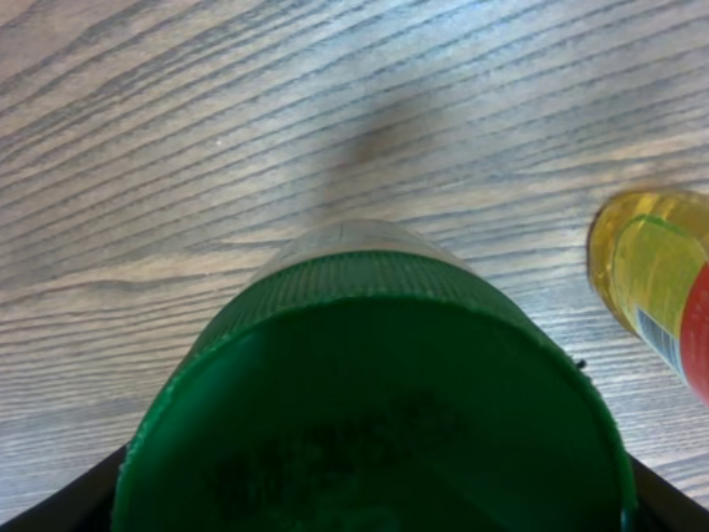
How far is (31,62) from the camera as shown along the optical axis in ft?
0.695

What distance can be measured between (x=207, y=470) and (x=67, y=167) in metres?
0.212

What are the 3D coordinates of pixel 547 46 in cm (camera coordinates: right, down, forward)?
(7.7, -8.7, 18.7)

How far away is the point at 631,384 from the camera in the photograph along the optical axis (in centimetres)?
23.0

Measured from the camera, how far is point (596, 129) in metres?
0.194

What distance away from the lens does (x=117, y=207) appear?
229mm

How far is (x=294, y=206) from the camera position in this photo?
8.64 inches

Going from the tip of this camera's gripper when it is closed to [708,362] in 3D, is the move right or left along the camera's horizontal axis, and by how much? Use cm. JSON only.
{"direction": "right", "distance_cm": 9.5}

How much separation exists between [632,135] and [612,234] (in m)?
0.043

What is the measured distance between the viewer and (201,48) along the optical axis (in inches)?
7.95

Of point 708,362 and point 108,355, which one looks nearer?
point 708,362

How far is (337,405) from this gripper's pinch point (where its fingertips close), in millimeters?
42

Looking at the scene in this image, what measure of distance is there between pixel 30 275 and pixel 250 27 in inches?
6.53

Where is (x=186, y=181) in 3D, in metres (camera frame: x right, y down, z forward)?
(-0.076, -0.039, 0.221)

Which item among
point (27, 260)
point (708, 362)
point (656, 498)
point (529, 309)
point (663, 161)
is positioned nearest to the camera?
point (656, 498)

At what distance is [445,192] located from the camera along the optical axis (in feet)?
0.689

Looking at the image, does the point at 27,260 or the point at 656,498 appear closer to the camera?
the point at 656,498

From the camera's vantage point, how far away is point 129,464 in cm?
6.2

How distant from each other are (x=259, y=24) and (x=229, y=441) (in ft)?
0.601

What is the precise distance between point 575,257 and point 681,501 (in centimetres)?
16.7

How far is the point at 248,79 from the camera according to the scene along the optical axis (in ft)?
0.668

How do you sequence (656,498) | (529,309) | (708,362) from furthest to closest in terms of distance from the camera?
(529,309) → (708,362) → (656,498)

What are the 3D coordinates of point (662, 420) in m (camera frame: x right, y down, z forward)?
(0.156, 0.078, 0.235)

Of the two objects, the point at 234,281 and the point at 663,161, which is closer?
the point at 663,161

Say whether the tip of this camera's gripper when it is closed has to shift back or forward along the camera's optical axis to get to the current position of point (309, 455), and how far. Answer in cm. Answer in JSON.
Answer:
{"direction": "back", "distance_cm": 3.6}

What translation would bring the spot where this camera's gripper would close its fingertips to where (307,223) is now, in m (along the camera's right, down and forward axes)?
(-0.024, -0.053, 0.125)
